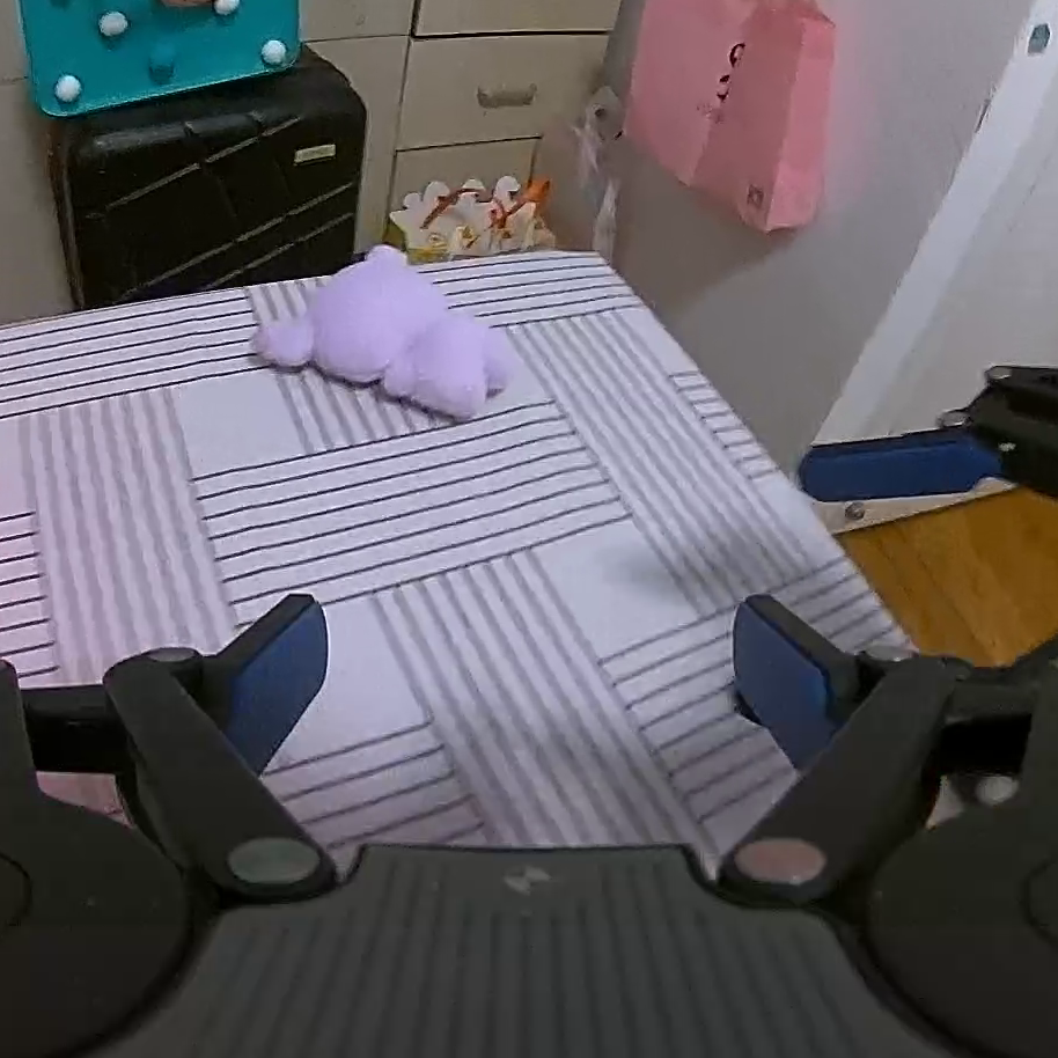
the pink paper bag at column 733, row 67 range from camera	38.2 in.
length (the purple plush toy at column 373, row 323)	4.0 in.
lens-to-purple plush toy at column 373, row 323 distance	15.6 in.
